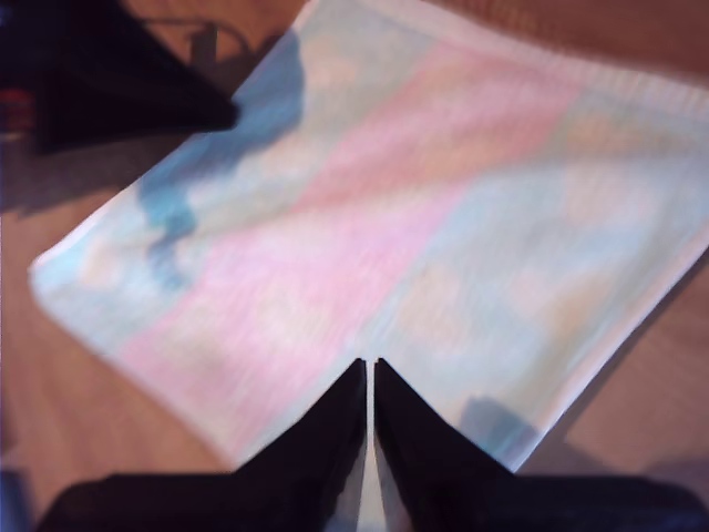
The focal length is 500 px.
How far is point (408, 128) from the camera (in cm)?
24.6
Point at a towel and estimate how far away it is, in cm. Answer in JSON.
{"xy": [420, 221], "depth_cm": 22.5}
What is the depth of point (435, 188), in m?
0.229
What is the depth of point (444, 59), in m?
0.255
